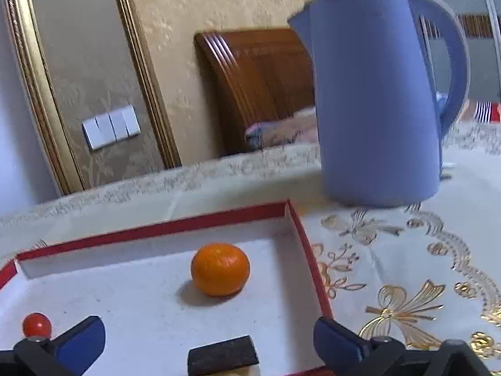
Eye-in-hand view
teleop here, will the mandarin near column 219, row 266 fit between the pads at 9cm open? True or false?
True.
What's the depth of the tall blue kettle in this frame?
The camera is 28.6cm from the tall blue kettle.
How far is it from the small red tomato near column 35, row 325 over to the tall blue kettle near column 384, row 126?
Somewhere around 36.7cm.
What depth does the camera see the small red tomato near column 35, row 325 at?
It's 24.0cm away.
